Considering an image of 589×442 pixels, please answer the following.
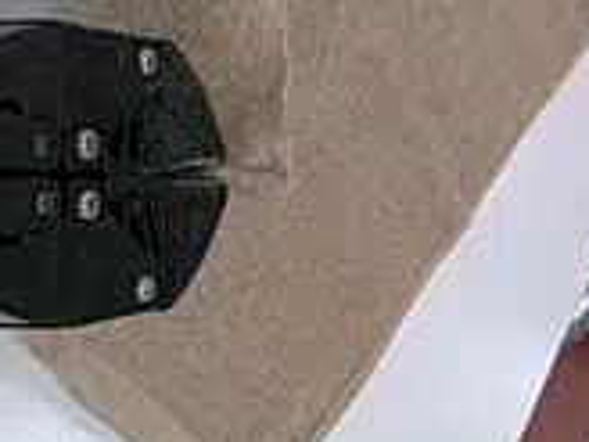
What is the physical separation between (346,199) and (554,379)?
228.5 centimetres

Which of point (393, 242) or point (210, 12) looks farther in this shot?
point (393, 242)

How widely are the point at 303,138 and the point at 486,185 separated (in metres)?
0.157

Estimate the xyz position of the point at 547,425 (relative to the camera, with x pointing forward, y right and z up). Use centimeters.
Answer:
(248.2, 82.3, -67.6)

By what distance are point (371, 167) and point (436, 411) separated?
0.568 ft

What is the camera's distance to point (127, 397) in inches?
12.70

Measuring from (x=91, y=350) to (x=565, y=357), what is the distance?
2.416m

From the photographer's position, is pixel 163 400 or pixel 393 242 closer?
pixel 163 400

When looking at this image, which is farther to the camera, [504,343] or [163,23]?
[504,343]

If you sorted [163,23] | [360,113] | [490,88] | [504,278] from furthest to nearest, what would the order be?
[504,278] → [490,88] → [360,113] → [163,23]

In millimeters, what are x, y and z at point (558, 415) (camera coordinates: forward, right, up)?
(2533, 878, -657)

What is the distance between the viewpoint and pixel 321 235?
0.379m

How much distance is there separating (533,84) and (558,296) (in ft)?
0.575

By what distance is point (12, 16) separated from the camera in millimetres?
272

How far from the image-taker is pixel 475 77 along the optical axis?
0.444 metres

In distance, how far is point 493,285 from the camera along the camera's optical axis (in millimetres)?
500

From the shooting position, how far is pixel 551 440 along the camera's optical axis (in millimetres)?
2516

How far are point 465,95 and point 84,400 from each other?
253 mm

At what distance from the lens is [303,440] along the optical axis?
15.54 inches

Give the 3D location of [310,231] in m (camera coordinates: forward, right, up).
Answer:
(0.374, 0.009, -0.005)

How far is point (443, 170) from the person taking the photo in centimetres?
43.6

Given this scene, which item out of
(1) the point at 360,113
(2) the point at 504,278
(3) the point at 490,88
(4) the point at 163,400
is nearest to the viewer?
(4) the point at 163,400

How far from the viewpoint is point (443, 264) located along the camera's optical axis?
17.97 inches
